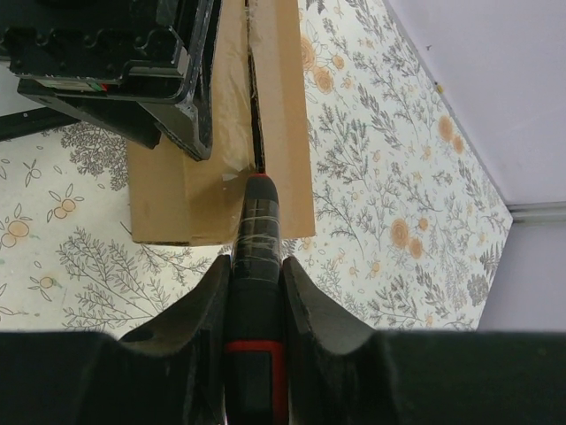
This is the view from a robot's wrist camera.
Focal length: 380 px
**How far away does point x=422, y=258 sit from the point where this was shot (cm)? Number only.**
54.8

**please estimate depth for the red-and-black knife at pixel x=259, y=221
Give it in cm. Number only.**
14.7

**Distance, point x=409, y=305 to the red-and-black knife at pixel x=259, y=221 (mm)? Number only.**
435

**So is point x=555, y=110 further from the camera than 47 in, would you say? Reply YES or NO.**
NO

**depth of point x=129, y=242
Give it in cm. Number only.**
30.5

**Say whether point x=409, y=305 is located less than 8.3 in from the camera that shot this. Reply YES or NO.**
NO

